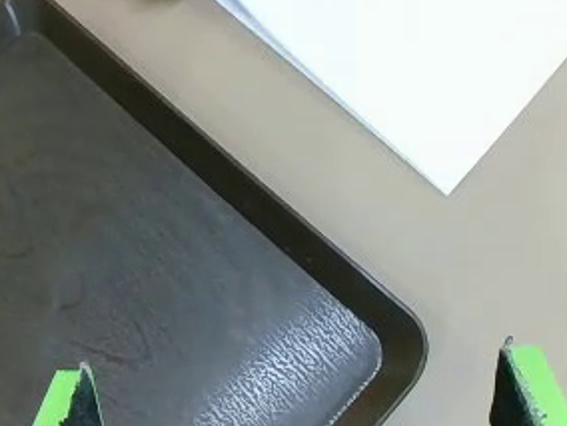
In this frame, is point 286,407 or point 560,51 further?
point 560,51

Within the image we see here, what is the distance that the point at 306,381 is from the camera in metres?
0.435

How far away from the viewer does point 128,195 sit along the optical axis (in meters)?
0.468

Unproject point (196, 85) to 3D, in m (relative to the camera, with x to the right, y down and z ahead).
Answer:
(-0.061, -0.090, 0.498)

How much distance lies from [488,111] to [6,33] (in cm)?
35.9

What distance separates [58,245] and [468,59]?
322 mm

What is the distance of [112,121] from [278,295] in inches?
6.51

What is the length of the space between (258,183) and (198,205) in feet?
0.159

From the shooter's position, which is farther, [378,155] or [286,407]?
[378,155]

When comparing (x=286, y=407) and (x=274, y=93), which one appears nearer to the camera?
(x=286, y=407)

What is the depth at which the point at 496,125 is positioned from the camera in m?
0.499

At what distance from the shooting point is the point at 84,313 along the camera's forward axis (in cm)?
44.1

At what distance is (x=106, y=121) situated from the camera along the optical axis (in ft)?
1.585

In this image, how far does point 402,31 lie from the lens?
0.521 metres

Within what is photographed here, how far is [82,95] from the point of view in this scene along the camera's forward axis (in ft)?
1.603

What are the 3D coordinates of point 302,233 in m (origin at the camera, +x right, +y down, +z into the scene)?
(0.012, 0.012, 0.441)

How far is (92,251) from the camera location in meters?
0.454

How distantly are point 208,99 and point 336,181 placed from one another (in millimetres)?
106

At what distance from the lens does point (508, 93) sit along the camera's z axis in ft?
1.667

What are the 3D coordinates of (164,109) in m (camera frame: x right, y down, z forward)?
(-0.078, -0.068, 0.462)

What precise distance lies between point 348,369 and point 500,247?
13.3 cm
